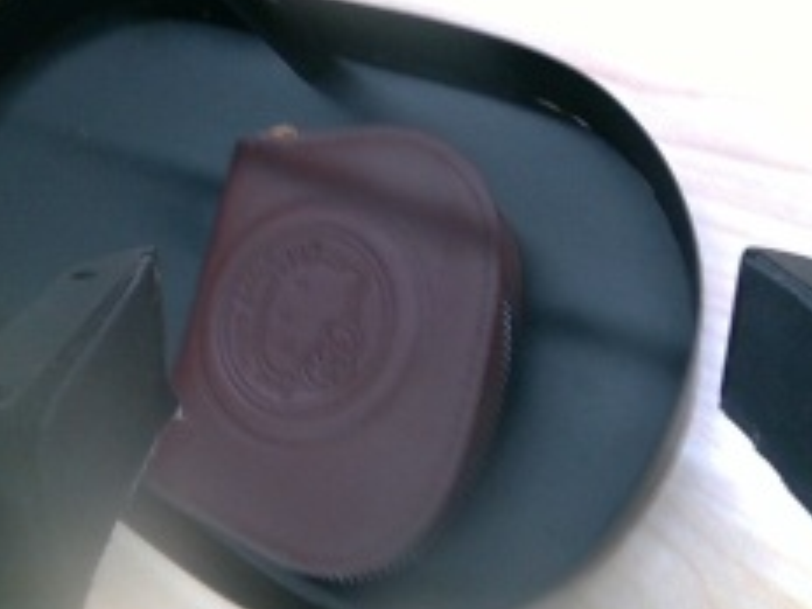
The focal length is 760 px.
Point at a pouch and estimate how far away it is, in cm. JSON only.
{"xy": [355, 351], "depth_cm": 17.9}
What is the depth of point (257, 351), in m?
0.189
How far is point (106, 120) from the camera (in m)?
0.284
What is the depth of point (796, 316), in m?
0.083
